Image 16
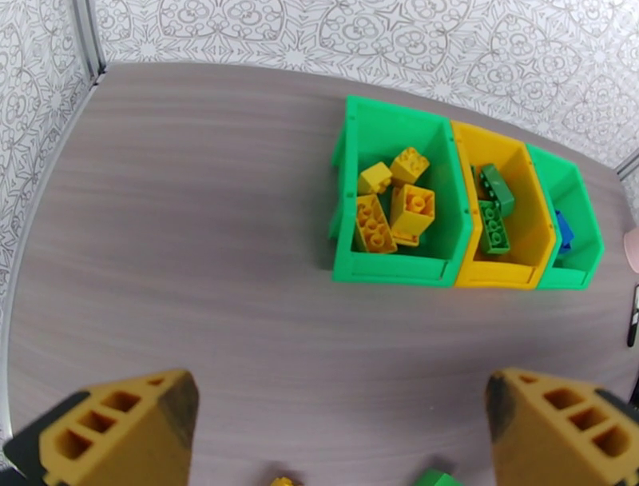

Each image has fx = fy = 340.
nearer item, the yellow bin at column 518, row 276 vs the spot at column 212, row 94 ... The yellow bin at column 518, row 276
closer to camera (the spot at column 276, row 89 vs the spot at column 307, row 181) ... The spot at column 307, row 181
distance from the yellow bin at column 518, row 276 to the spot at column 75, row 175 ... 52.6 centimetres
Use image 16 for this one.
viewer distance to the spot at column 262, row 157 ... 36.3 centimetres
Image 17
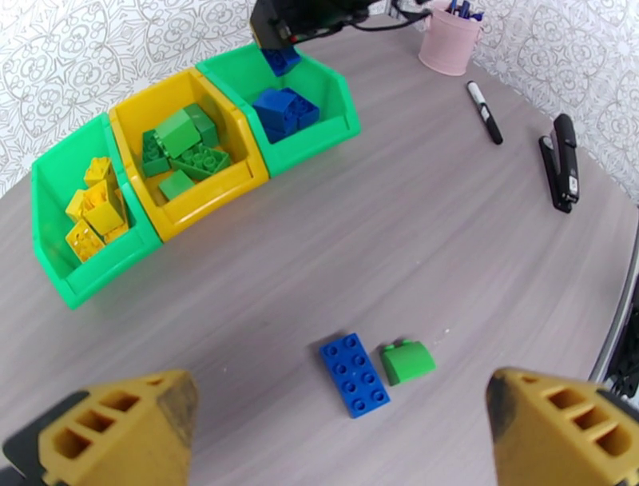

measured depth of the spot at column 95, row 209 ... 25.0 centimetres
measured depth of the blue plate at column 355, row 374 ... 23.7 centimetres
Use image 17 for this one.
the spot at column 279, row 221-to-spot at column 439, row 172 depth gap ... 5.3 centimetres
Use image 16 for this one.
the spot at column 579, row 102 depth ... 46.6 centimetres
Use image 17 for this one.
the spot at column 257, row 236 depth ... 31.6 centimetres
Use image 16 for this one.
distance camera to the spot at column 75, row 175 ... 29.8 centimetres
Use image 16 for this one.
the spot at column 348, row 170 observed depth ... 28.3 centimetres
